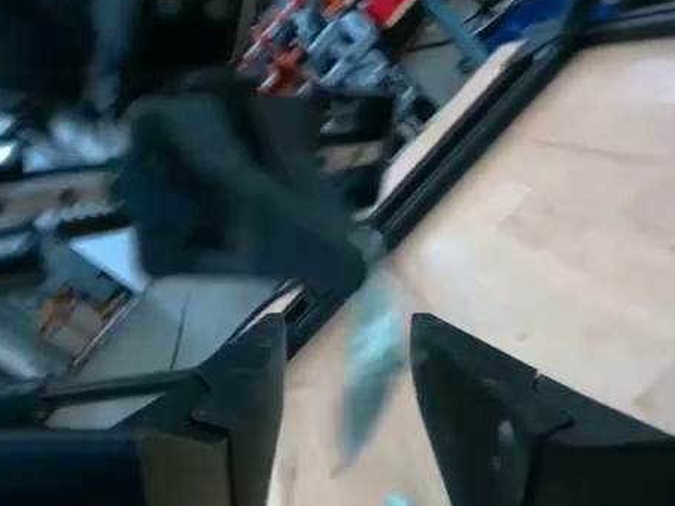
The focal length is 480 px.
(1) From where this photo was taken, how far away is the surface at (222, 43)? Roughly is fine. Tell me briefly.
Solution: 180 mm, roughly.
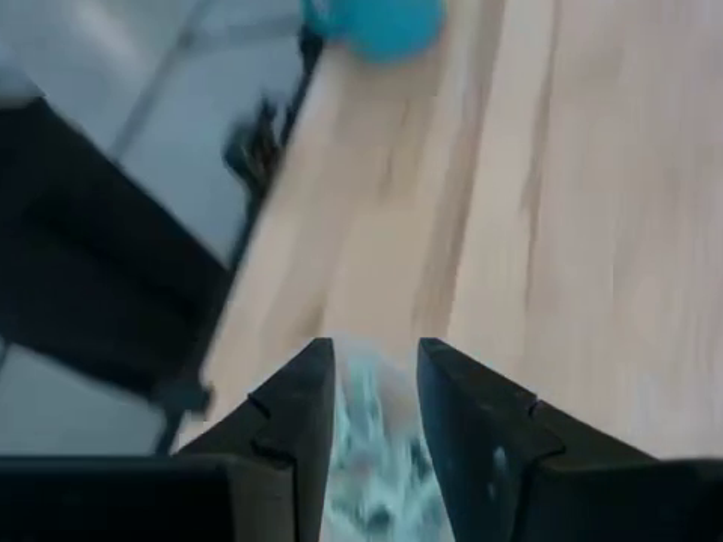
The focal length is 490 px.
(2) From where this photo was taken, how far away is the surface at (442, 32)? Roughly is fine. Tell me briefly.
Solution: 465 mm, roughly.
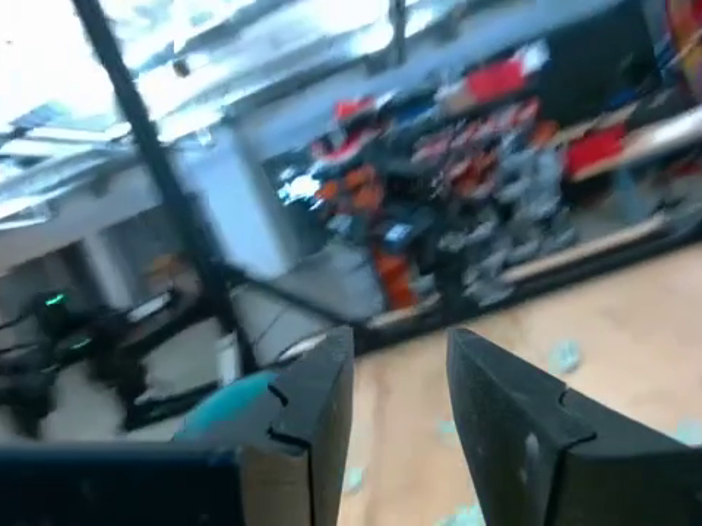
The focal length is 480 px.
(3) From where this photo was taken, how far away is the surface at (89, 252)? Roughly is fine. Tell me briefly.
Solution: 4428 mm, roughly.
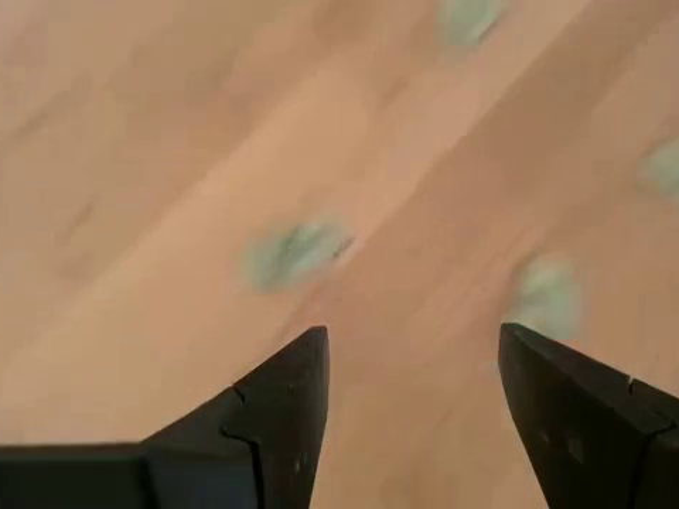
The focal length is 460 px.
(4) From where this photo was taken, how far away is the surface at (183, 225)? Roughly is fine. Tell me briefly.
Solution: 261 mm, roughly.
